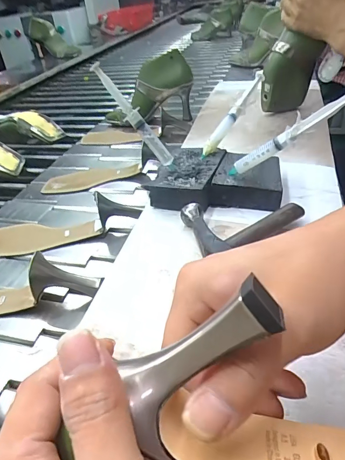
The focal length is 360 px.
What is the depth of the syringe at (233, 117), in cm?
54.5
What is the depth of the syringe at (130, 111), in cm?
47.8
